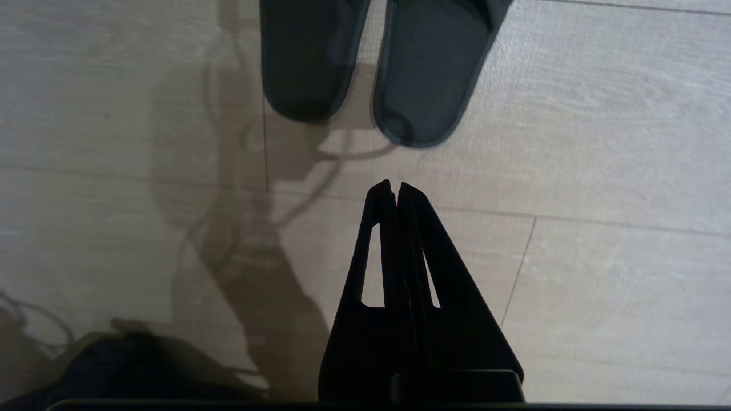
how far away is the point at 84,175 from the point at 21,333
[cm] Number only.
28.8
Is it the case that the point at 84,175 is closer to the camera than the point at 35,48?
no
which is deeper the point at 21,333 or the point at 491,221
point at 21,333
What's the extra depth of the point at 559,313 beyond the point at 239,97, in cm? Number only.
9.0
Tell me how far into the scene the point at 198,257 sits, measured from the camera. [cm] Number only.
42.7
